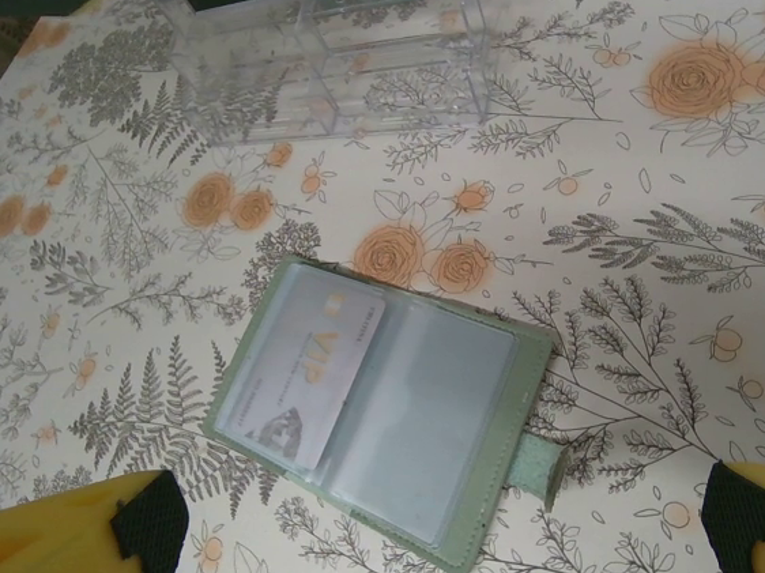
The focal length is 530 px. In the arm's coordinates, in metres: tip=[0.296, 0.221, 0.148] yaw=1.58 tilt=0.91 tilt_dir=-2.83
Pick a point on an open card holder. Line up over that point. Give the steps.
Open card holder: at (394, 419)
Where the gripper would land: (567, 508)
Error right in the picture ≈ -0.072 m
Error up in the picture ≈ 0.040 m
Picture right, in the arm's axes = (cos(yaw), sin(yaw)) = (cos(1.58), sin(1.58)) = (-0.009, 1.000)
Picture up, in the arm's axes = (-sin(yaw), cos(yaw)) = (-1.000, -0.009)
Move = error right × picture right + error up × picture up = -0.072 × (-0.009, 1.000) + 0.040 × (-1.000, -0.009) = (-0.039, -0.072) m
Target = tip + move = (0.296, 0.221) + (-0.039, -0.072) = (0.257, 0.149) m
Length of the move = √((-0.039)² + (-0.072)²) = 0.082 m
Lined up before the move (within 0.02 m)? 0.082 ≥ 0.02, so no
